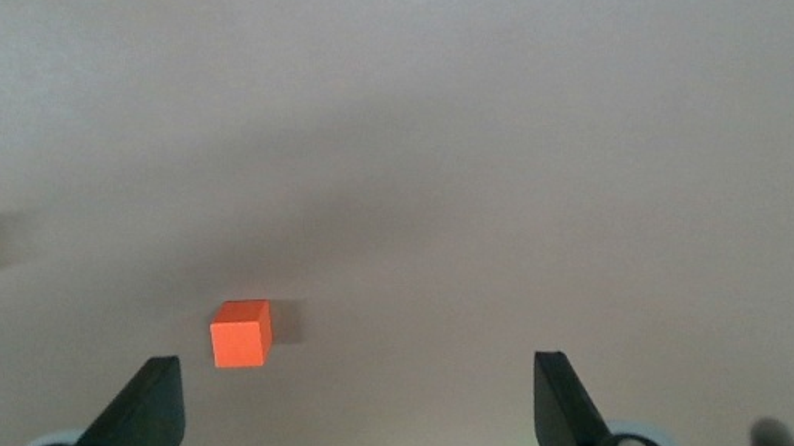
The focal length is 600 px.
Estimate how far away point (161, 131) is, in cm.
60.2
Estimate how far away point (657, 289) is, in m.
0.639
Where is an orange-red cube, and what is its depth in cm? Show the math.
Location: (241, 324)
Edge pixels: (240, 301), (240, 366)
Span in the image = 366 − 301 = 65 px
Actual span ≈ 6.5 cm
Distance = focal length × actual span ÷ span in the image = 600 × 6.5 ÷ 65 = 60.0 cm
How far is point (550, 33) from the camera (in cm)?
58.1
